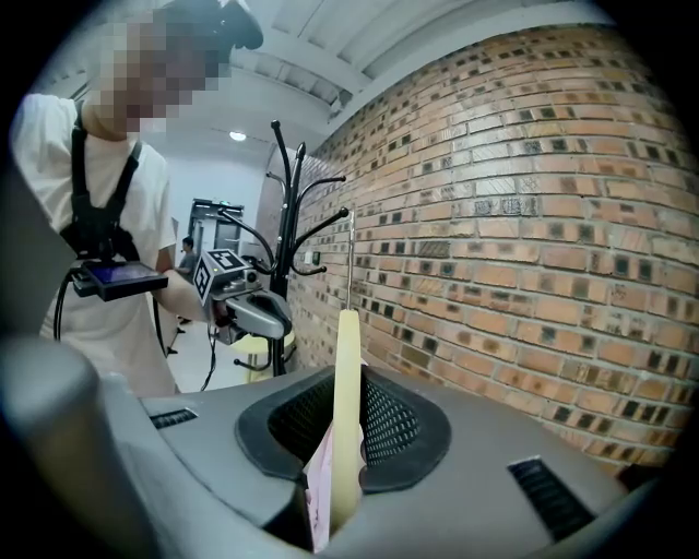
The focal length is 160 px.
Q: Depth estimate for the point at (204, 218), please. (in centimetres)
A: 426.0 centimetres
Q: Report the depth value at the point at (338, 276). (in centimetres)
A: 94.6 centimetres
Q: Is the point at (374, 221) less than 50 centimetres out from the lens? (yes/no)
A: No
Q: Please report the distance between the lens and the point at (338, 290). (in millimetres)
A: 941 millimetres
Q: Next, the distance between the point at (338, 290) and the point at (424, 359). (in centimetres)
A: 58.0 centimetres
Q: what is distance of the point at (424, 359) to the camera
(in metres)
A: 0.511 metres
